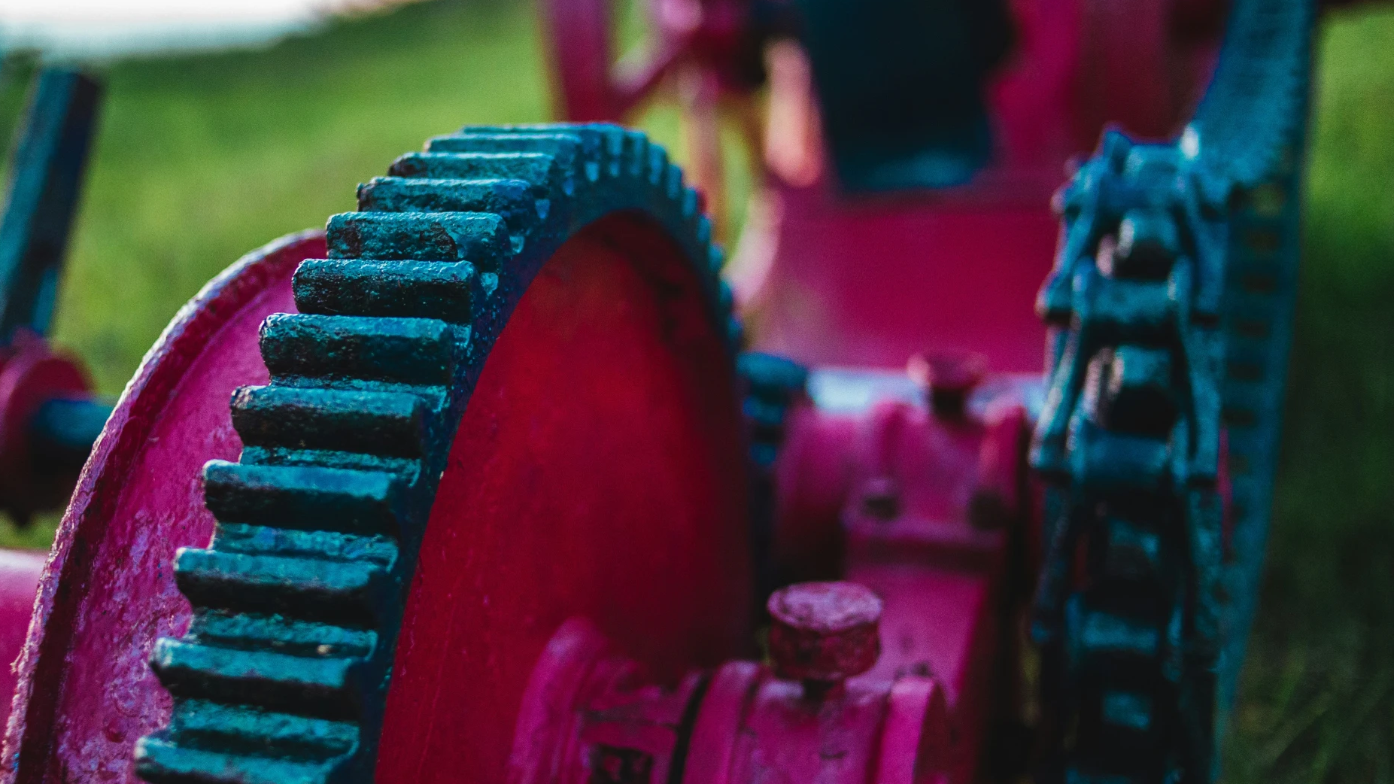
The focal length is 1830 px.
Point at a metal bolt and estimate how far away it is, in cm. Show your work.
Position in the image: (823, 633)
Opposite edges: (772, 661), (882, 601)
Span in the image = √((882 - 772)² + (661 - 601)²) = 125 px
Actual span ≈ 4.7 cm
Distance from the camera = focal length · actual span / span in the image = 1830 · 4.7 / 125 = 68.8 cm
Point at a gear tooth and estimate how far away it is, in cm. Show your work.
Position in the image: (282, 587)
Opposite edges: (177, 578), (392, 587)
Span in the image = √((392 - 177)² + (587 - 578)²) = 215 px
Actual span ≈ 6.5 cm
Distance from the camera = focal length · actual span / span in the image = 1830 · 6.5 / 215 = 55.3 cm
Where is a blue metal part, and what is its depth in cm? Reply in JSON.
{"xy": [19, 285], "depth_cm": 111.5}
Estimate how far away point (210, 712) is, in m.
0.555
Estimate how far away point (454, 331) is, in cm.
58.2
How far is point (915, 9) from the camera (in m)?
1.365
